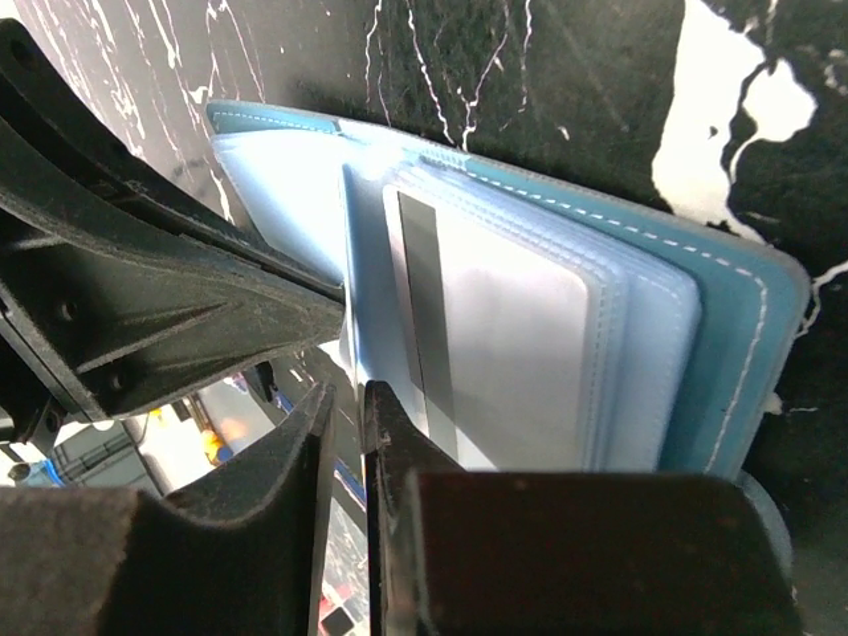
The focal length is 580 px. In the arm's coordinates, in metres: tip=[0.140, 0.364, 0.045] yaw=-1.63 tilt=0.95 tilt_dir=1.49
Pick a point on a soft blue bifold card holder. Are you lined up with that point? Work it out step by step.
Soft blue bifold card holder: at (573, 325)
Going straight down, the gripper lands at: (403, 358)
Error right in the image ≈ 0.041 m
Error up in the image ≈ 0.050 m
Image right, in the arm's axes = (cos(yaw), sin(yaw)) = (cos(-1.63), sin(-1.63)) = (-0.059, -0.998)
Image up, in the arm's axes = (-sin(yaw), cos(yaw)) = (0.998, -0.059)
Move = error right * image right + error up * image up = 0.041 * (-0.059, -0.998) + 0.050 * (0.998, -0.059) = (0.047, -0.044) m
New position = tip + move = (0.140, 0.364) + (0.047, -0.044) = (0.187, 0.320) m
Length of the move = sqrt(0.047^2 + (-0.044)^2) = 0.064 m
Lined up (within 0.02 m)? 0.064 >= 0.02, so no
